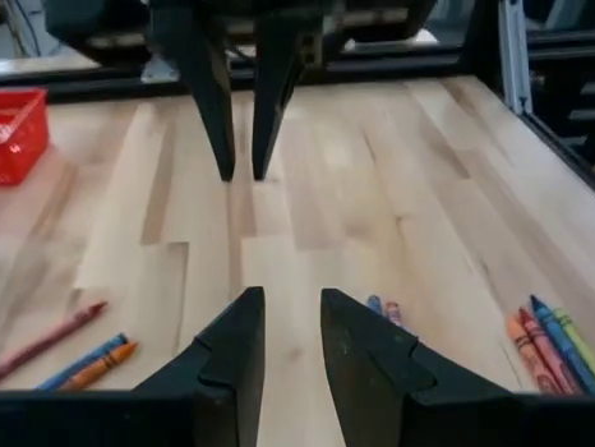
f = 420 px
Aligning with the orange crayon located at column 540, row 372. Lateral correction? Vertical correction? Round it. Say it as you would aloud. Sixteen centimetres right, ten centimetres down.
How far apart sideways are the gripper tips and the red crayon located at column 83, row 317, and in what direction? Round it. Say it as you would aloud. Thirteen centimetres left.
what in-plane offset gets the end effector aligned with the blue crayon located at column 81, row 364 in the wrist cam view
Round it. Say it as you would aloud. Twelve centimetres left, eleven centimetres down.
To point my fingers straight at the red crayon located at column 83, row 317, up or down in my image? Down.
Quick check: fingertips to the red crayon located at column 83, row 317, along the approach axis, how far? Round it. Say it as you would aloud. Sixteen centimetres.
